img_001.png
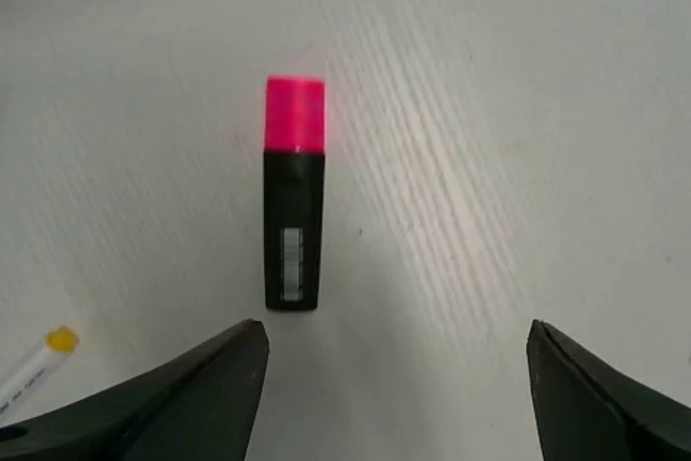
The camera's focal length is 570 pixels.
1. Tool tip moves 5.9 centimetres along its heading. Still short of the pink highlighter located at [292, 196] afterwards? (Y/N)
Y
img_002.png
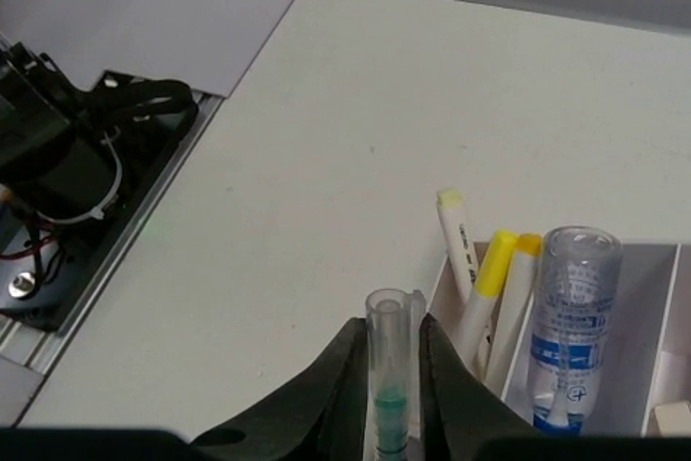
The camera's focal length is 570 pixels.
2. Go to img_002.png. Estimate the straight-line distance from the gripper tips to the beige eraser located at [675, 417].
~15.8 centimetres
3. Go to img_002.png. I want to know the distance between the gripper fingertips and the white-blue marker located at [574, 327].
~10.6 centimetres
